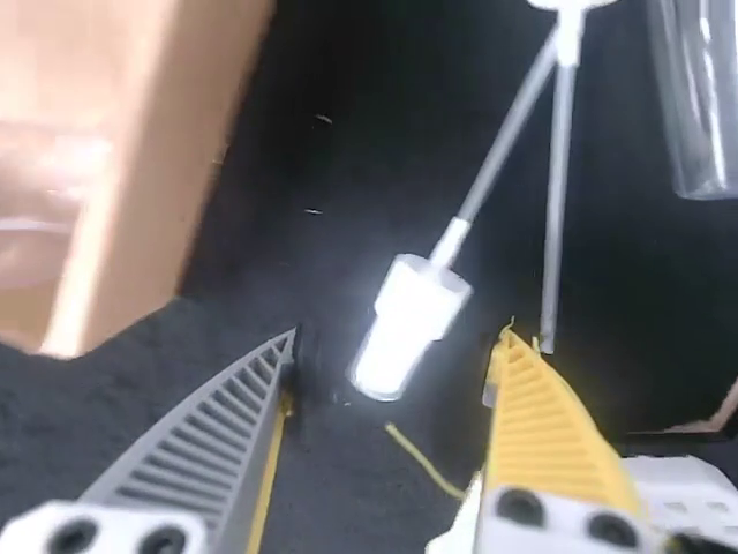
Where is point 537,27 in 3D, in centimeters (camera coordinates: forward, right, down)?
(15.2, 5.2, -7.0)

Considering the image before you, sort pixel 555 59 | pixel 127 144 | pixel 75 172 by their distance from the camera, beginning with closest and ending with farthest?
pixel 127 144
pixel 555 59
pixel 75 172

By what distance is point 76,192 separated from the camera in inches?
7.65

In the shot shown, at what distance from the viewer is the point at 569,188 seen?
15.8 cm

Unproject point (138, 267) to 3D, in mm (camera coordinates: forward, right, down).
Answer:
(149, -62, -1)

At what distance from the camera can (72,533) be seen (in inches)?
2.80

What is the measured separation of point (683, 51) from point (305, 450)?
17.3 cm

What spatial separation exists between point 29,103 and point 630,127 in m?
0.204

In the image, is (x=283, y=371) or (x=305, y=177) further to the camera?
(x=305, y=177)

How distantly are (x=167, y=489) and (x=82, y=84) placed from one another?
160mm

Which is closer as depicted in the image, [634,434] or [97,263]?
[97,263]

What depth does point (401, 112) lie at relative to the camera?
164mm

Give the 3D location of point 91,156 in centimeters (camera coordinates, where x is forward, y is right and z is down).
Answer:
(19.1, -9.6, -4.1)

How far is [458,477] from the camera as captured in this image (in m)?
0.181

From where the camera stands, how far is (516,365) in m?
0.118

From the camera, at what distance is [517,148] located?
0.159 meters

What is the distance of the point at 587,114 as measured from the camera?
15.3 cm

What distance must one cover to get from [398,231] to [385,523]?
0.347 ft

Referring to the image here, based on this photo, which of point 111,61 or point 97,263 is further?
point 111,61

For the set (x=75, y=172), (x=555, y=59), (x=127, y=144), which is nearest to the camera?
(x=127, y=144)

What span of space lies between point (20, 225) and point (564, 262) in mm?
192

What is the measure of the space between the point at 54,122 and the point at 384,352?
0.479 feet

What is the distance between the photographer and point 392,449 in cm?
18.5
